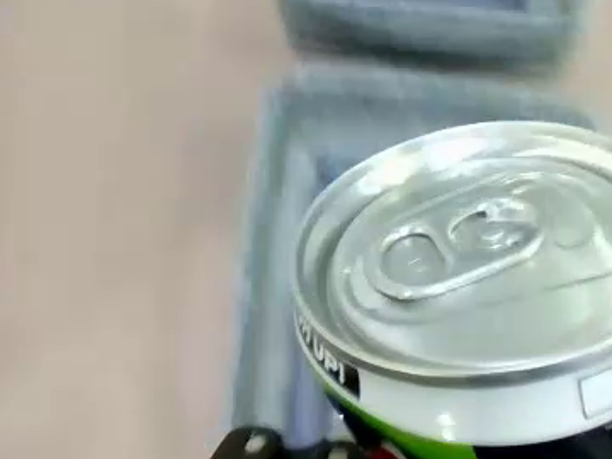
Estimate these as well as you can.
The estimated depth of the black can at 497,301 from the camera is 10 centimetres.
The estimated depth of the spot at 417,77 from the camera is 37 centimetres.
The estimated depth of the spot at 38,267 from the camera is 47 centimetres.
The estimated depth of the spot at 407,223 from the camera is 12 centimetres.
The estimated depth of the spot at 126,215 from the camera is 47 centimetres.
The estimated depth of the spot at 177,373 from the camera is 45 centimetres.
